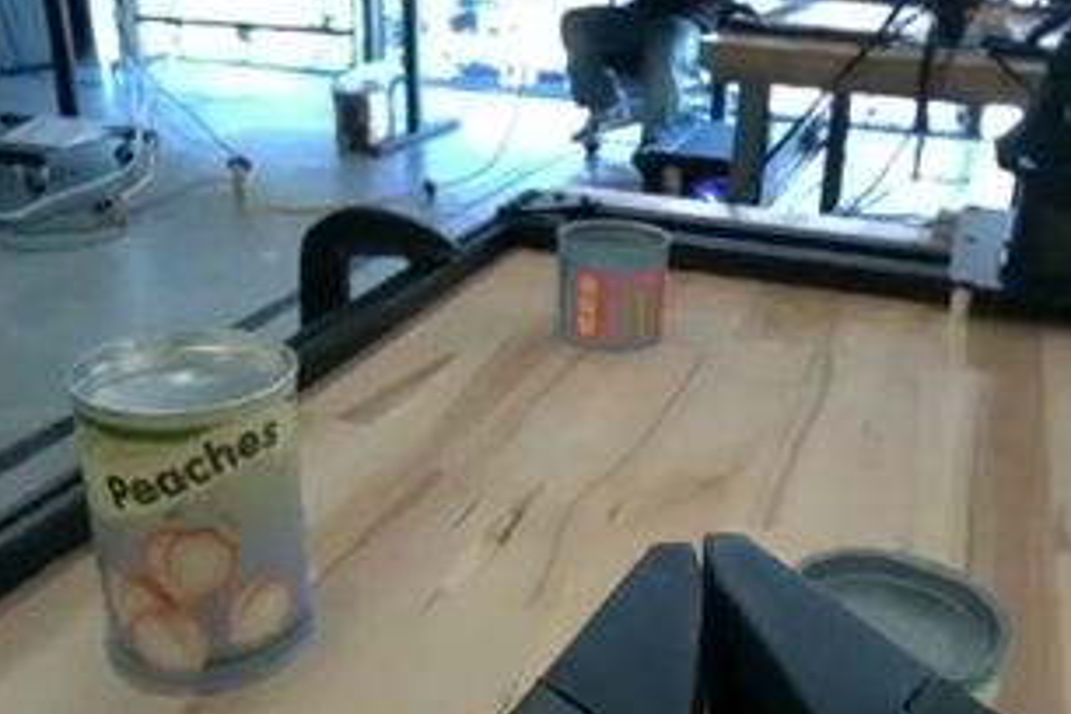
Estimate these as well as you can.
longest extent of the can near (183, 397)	5 inches
